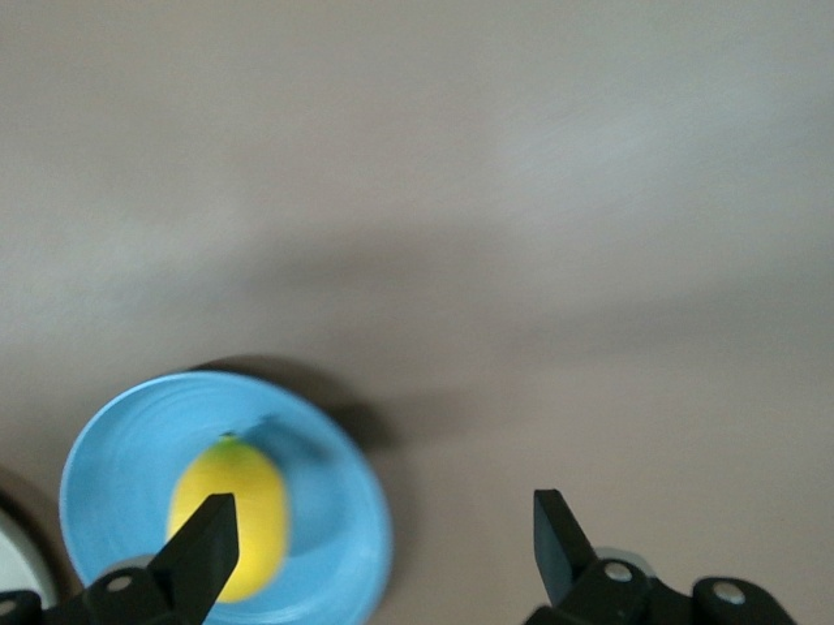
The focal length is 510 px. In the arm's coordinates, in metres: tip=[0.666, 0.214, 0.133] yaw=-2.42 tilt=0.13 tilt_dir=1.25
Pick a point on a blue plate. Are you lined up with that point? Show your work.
Blue plate: pixel (129, 435)
Where the gripper would land: (426, 372)
Gap right in the image ≈ -0.185 m
Gap up in the image ≈ -0.041 m
Image right, in the arm's axes = (cos(yaw), sin(yaw)) = (cos(-2.42), sin(-2.42)) = (-0.751, -0.661)
Image up, in the arm's axes = (-sin(yaw), cos(yaw)) = (0.661, -0.751)
Move = gap right · image right + gap up · image up = -0.185 · (-0.751, -0.661) + (-0.041) · (0.661, -0.751) = (0.112, 0.153) m
New position = tip + move = (0.666, 0.214) + (0.112, 0.153) = (0.778, 0.367) m
Distance to move = √(0.112² + 0.153²) = 0.190 m
Lined up (within 0.02 m)? 0.190 ≥ 0.02, so no
